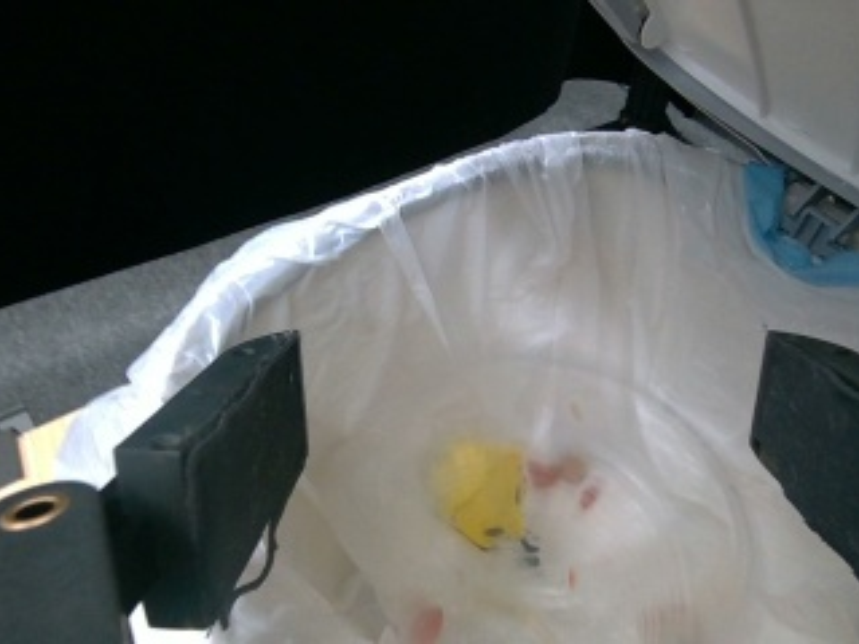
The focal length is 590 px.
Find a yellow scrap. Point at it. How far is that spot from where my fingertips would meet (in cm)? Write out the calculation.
Where the fingertips would meet: at (522, 355), depth ~ 11.2 cm
Yellow scrap: at (481, 489), depth ~ 23.6 cm
Forward = object depth - fingertip depth = 23.6 - 11.2 = 12.4 cm
Right of the fingertips ~ -0.7 cm
Down from the fingertips ~ 6.2 cm
Straight-line distance = sqrt(forward**2 + right**2 + down**2) = sqrt(12.4**2 + (-0.7)**2 + 6.2**2) = 13.9 cm
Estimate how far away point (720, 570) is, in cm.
27.1
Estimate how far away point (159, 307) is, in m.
1.260
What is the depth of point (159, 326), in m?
1.231
